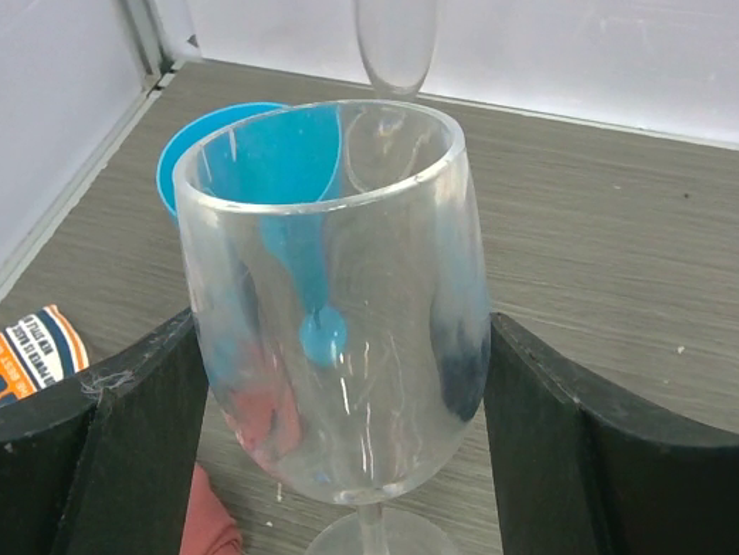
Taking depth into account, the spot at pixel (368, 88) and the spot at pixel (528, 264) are 9.4 in apart.
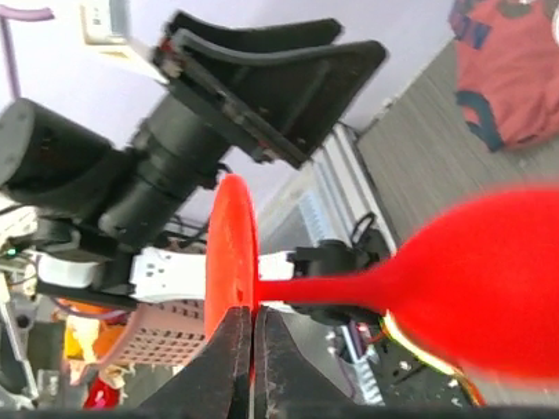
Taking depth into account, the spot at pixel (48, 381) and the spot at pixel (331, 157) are 140.9 in apart.
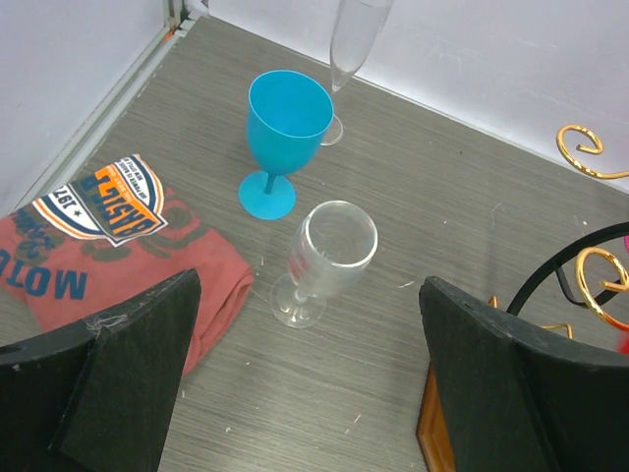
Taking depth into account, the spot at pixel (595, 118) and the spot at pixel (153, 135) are 26.5 in apart.
